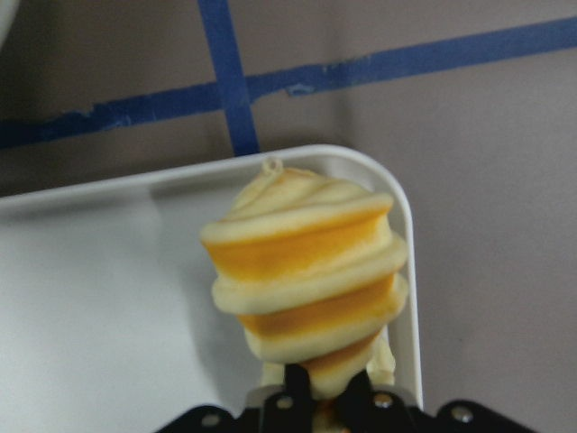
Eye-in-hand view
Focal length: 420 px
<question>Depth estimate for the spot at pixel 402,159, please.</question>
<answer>Around 16.0 centimetres.</answer>
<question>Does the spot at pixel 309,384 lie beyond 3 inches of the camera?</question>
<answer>yep</answer>
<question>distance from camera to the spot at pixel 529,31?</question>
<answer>Somewhere near 14.2 centimetres.</answer>
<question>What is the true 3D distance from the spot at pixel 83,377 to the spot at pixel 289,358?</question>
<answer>About 13.2 centimetres, straight-line.</answer>
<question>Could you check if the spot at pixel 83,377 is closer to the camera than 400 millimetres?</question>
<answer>yep</answer>
